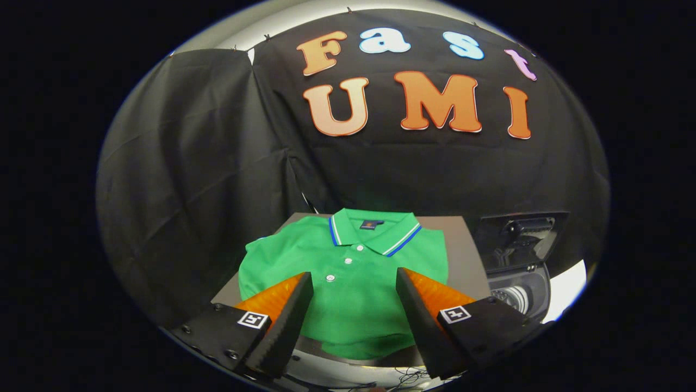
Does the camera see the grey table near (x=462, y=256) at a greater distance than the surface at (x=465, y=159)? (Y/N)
N
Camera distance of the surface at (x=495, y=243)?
32.6 centimetres
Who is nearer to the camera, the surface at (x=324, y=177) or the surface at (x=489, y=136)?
the surface at (x=489, y=136)
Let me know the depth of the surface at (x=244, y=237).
77.8 centimetres
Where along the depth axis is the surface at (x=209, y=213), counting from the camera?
61.1 centimetres
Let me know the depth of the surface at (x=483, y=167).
65.7 centimetres
